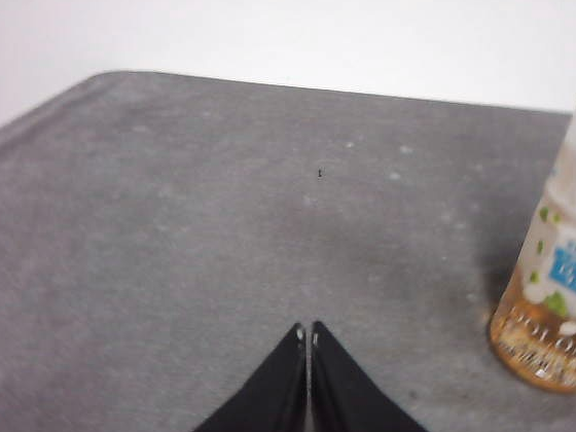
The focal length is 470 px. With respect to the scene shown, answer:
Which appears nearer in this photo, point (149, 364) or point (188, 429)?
point (188, 429)

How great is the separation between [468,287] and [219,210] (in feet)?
0.686

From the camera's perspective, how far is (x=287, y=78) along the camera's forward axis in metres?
0.702

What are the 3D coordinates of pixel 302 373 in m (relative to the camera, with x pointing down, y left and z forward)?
(0.034, -0.003, 0.101)

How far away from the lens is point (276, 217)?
1.304 ft

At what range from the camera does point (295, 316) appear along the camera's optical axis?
0.298 meters

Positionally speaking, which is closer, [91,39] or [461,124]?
[461,124]

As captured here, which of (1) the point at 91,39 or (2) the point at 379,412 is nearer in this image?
(2) the point at 379,412

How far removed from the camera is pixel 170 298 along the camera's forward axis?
1.005 feet

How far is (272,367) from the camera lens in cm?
9.5

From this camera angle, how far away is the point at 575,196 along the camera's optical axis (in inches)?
8.32

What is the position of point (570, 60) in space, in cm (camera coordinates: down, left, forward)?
(-21.8, -39.4, 64.3)

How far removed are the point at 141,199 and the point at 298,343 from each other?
0.331 m

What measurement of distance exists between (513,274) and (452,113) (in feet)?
1.438

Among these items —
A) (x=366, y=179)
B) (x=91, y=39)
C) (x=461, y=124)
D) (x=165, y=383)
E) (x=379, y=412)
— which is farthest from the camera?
(x=91, y=39)

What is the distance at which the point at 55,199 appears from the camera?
40.2cm

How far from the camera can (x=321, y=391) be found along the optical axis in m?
0.097

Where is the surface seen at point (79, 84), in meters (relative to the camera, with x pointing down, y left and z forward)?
(-0.180, 0.285, 0.661)

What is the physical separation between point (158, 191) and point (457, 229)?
263 millimetres

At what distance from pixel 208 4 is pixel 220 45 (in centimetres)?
5.5

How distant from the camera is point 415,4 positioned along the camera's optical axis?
629 mm

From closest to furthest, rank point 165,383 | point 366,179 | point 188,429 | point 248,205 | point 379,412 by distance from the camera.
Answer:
point 379,412 < point 188,429 < point 165,383 < point 248,205 < point 366,179

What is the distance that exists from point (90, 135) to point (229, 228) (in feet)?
0.777
